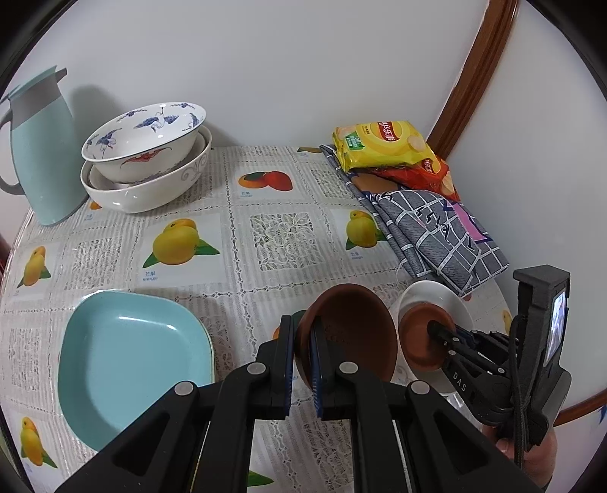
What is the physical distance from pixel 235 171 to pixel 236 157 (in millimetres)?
48

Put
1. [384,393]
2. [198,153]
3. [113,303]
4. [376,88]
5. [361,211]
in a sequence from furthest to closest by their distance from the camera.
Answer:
[376,88] → [361,211] → [198,153] → [113,303] → [384,393]

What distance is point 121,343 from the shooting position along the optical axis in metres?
0.15

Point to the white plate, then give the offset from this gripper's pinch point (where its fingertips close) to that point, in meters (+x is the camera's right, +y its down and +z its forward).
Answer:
(436,296), offset (0.154, 0.001, 0.096)

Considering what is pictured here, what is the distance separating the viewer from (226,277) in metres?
0.23

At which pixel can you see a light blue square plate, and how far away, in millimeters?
(129, 364), 149 millimeters

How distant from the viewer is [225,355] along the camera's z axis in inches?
7.53

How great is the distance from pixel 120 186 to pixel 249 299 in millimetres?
209

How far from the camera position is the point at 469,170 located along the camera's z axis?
469mm

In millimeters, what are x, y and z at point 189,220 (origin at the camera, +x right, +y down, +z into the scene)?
(-134, -53, 258)

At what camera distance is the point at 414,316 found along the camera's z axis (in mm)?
218

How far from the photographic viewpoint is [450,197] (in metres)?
0.39

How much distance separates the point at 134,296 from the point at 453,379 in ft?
0.90

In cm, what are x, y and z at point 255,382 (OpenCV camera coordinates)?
(-1.5, 3.9, 6.9)

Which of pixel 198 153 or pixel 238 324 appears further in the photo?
pixel 198 153

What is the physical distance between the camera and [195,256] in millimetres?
238

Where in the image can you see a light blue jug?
(42, 152)

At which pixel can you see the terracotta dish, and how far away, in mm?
[417, 338], 212 mm

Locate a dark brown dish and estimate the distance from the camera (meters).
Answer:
[353, 334], 0.131 meters

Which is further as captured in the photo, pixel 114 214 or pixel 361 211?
pixel 361 211

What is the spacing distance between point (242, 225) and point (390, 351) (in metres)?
0.22

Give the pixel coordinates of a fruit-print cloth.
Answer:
(228,243)

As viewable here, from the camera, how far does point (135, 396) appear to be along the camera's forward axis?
137 millimetres
